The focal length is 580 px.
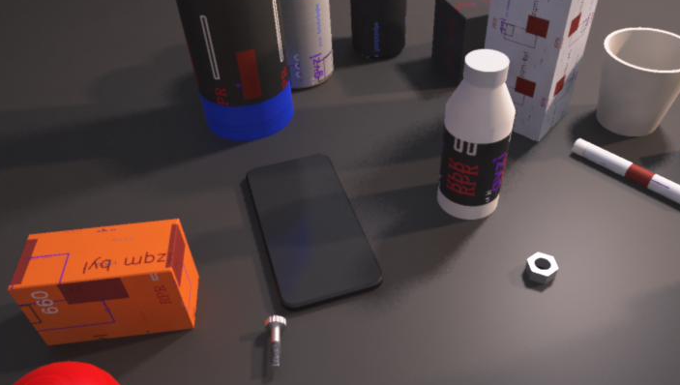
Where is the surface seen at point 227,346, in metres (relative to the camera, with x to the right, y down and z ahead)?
(-0.076, 0.105, 0.391)

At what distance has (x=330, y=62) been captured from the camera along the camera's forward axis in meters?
0.623

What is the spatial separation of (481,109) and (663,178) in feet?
0.624

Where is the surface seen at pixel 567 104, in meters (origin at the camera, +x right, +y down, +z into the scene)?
(0.222, -0.085, 0.559)

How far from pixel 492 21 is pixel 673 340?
0.290 metres

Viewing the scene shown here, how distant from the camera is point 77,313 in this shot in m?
0.379

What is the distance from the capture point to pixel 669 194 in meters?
0.467

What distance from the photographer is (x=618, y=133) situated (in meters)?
0.540

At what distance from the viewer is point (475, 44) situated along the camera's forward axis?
583 millimetres

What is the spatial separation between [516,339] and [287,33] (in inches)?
14.24

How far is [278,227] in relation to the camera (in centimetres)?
46.0

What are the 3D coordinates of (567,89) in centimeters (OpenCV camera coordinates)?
(21.3, -9.6, 53.6)

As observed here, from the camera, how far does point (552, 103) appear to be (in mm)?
520

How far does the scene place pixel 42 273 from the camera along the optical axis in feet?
1.195

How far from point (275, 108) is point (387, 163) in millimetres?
120

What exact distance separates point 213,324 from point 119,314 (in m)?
0.062

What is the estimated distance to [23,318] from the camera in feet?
1.370
